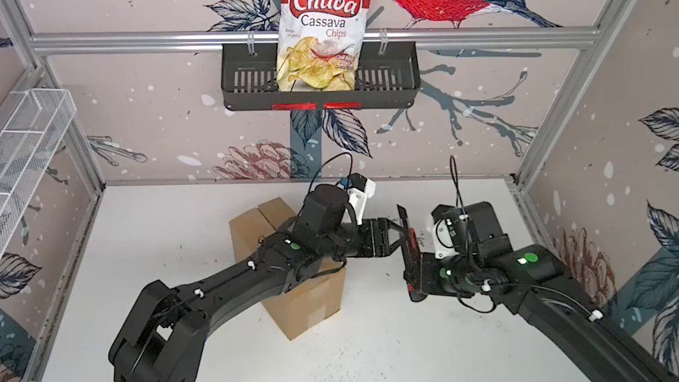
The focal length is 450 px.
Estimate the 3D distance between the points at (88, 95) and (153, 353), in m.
0.81
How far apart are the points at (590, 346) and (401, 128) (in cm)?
78.7
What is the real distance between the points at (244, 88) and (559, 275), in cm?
68.5
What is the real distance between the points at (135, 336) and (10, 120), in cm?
58.4
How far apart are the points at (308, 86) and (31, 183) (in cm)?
54.9
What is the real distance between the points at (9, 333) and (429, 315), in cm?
87.0
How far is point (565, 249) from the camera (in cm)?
110.3
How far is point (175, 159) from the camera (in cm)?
122.8
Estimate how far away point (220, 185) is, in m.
1.27
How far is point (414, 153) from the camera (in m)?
1.22
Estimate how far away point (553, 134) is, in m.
1.14
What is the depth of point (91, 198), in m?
1.27
